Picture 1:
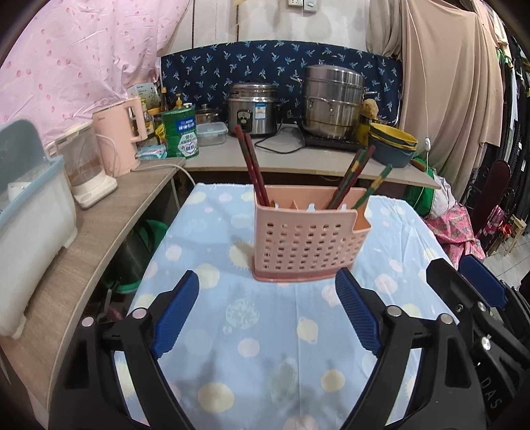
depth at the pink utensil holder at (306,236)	274 mm
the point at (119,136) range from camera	486 mm
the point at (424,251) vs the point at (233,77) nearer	the point at (424,251)
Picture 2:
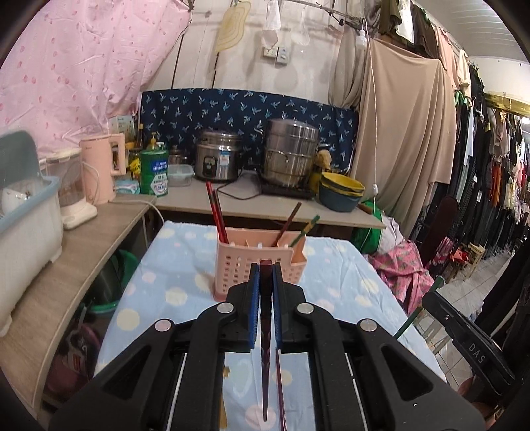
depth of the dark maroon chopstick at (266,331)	103 mm
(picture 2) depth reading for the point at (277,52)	1031 mm
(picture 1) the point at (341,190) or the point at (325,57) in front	the point at (341,190)
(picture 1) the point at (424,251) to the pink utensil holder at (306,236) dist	357 mm
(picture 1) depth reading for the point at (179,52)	824 mm
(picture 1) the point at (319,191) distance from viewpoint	306 mm
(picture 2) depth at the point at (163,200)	744 mm
